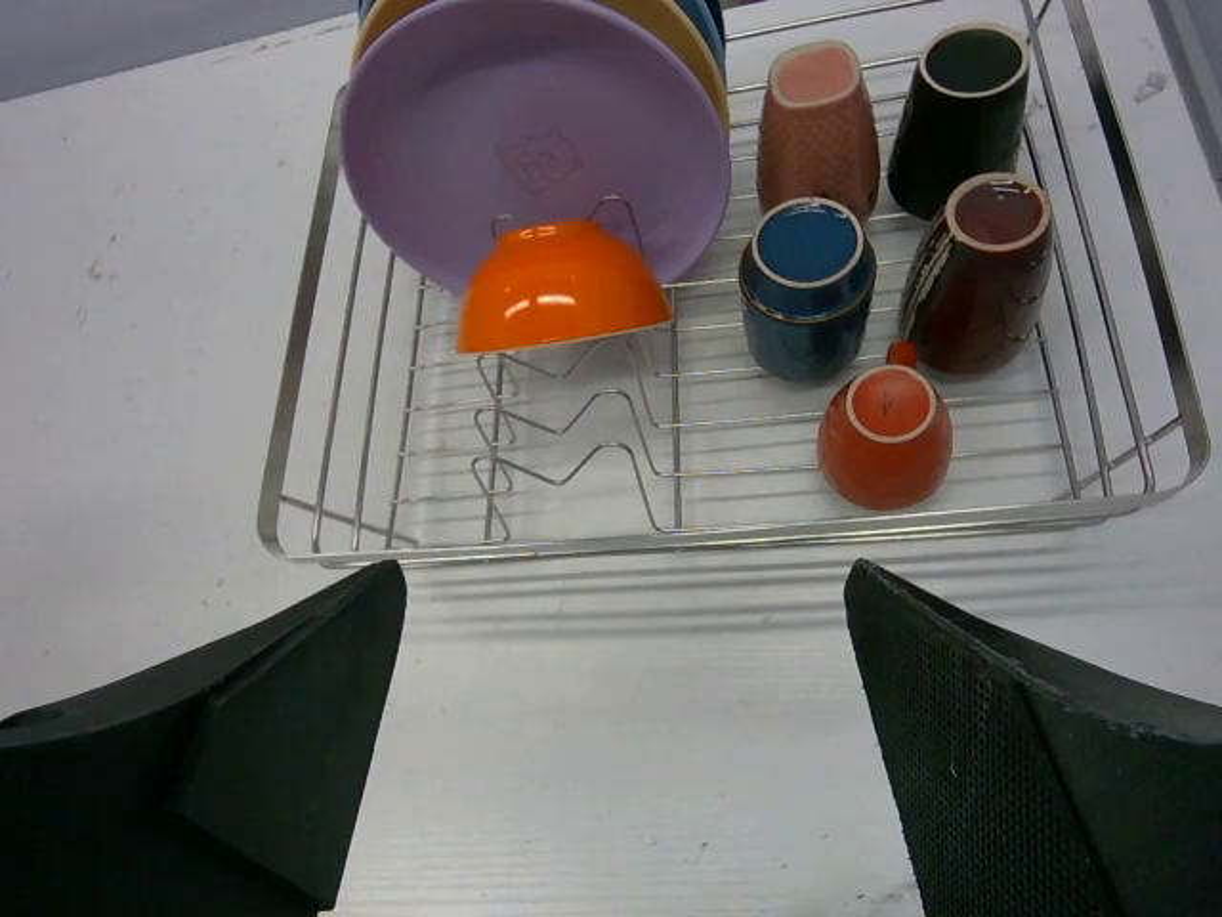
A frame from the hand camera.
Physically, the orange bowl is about 9 centimetres in length.
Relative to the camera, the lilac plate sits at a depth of 38 centimetres.
